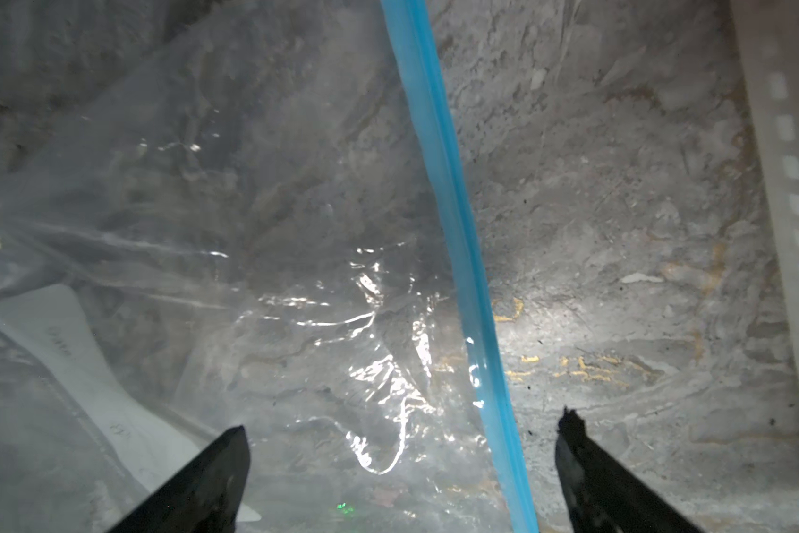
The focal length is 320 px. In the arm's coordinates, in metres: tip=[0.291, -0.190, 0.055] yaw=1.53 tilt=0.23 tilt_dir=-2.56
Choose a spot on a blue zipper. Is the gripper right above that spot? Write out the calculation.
Blue zipper: at (488, 376)
Going straight down, the gripper lands at: (415, 356)
Error right in the image: about 0.032 m
Error up in the image: about -0.008 m
Image right, in the arm's axes = (cos(yaw), sin(yaw)) = (cos(1.53), sin(1.53)) = (0.041, 0.999)
Image up, in the arm's axes = (-sin(yaw), cos(yaw)) = (-0.999, 0.041)
Move = error right * image right + error up * image up = 0.032 * (0.041, 0.999) + (-0.008) * (-0.999, 0.041) = (0.009, 0.032) m
Target = tip + move = (0.291, -0.190) + (0.009, 0.032) = (0.300, -0.158) m
Length of the move = sqrt(0.009^2 + 0.032^2) = 0.033 m
Lined up (within 0.02 m)? 0.033 >= 0.02, so no
